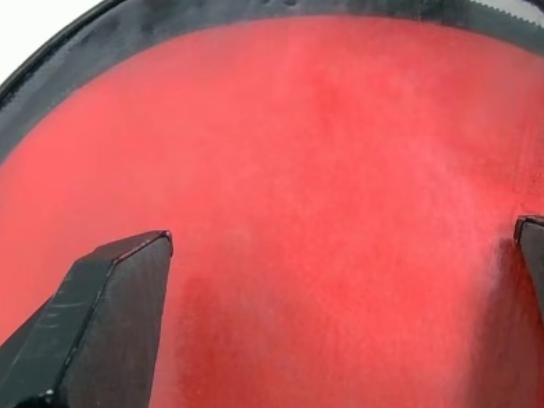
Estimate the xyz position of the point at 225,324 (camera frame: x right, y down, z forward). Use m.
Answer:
(-0.009, 0.024, 0.110)

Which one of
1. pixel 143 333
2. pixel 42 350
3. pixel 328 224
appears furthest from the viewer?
pixel 328 224

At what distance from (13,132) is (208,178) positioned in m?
0.056

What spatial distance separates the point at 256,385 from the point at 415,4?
0.317 ft

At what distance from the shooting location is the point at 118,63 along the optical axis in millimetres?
147

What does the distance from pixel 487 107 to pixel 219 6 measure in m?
0.075

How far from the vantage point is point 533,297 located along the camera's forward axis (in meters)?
0.100

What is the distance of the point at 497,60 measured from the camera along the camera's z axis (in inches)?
4.79

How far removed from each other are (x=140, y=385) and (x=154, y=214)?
4.8 cm

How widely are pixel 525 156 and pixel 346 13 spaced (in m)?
0.058

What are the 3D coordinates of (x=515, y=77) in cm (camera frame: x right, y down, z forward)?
(5.4, -2.8, 11.9)

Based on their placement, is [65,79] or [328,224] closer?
[328,224]

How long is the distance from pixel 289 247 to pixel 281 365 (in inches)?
0.94

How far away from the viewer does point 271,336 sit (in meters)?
0.107

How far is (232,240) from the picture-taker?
0.386 ft

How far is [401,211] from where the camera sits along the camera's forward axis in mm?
113

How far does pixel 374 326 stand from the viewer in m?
0.104

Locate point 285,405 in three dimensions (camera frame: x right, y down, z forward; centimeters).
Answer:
(0.2, 3.7, 10.1)

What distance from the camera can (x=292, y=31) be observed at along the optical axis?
0.455ft

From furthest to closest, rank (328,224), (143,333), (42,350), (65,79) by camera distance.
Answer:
(65,79) → (328,224) → (143,333) → (42,350)

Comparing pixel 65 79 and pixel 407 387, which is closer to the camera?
pixel 407 387

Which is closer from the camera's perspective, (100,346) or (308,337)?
(100,346)

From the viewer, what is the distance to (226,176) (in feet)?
0.413
